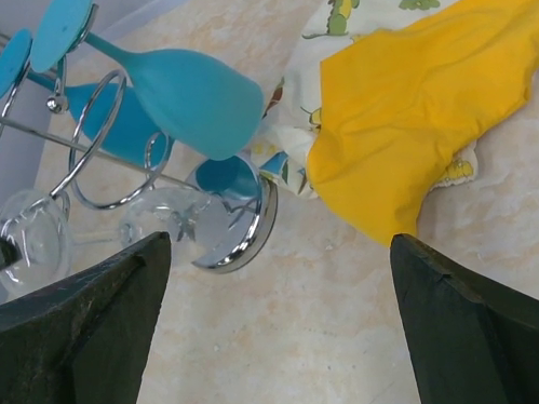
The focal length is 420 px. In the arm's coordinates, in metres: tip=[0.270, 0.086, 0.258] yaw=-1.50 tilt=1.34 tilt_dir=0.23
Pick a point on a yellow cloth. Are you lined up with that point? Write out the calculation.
Yellow cloth: pixel (413, 92)
Where the gripper would land if lowered straight down: (455, 310)
Error right in the picture ≈ 0.001 m
Error up in the picture ≈ 0.184 m
Picture right, in the arm's axes = (cos(yaw), sin(yaw)) = (cos(-1.50), sin(-1.50)) = (0.071, -0.997)
Picture up, in the arm's axes = (-sin(yaw), cos(yaw)) = (0.997, 0.071)
Move = error right * picture right + error up * picture up = 0.001 * (0.071, -0.997) + 0.184 * (0.997, 0.071) = (0.184, 0.012) m
New position = tip + move = (0.270, 0.086) + (0.184, 0.012) = (0.454, 0.098) m
Length of the move = sqrt(0.184^2 + 0.012^2) = 0.184 m
Lined up (within 0.02 m)? 0.184 >= 0.02, so no
